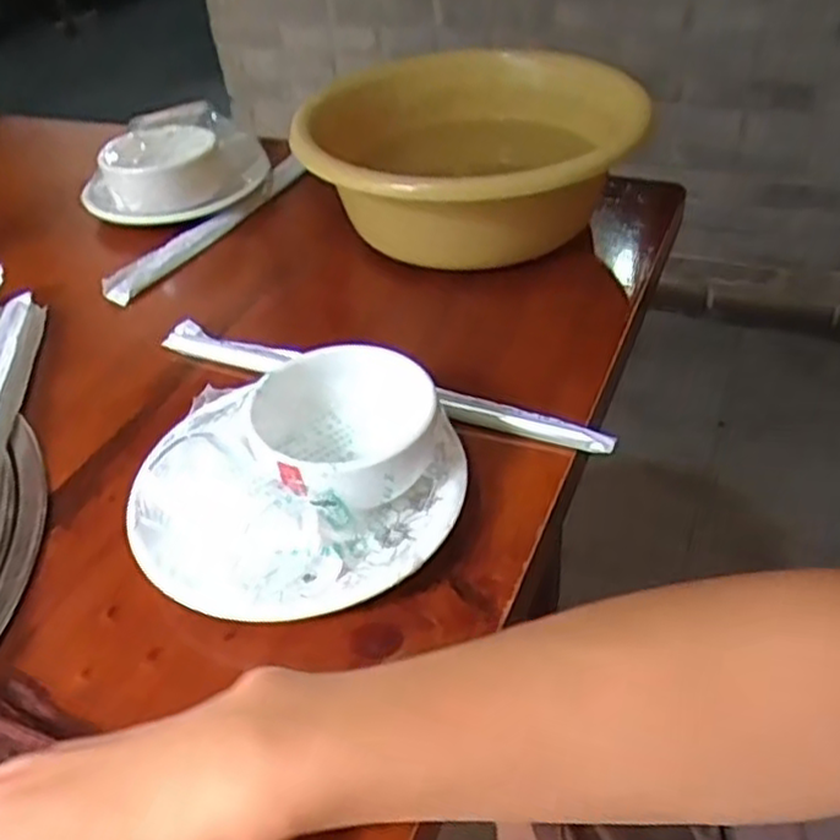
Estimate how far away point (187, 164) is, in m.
0.631
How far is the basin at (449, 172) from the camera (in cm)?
60.9
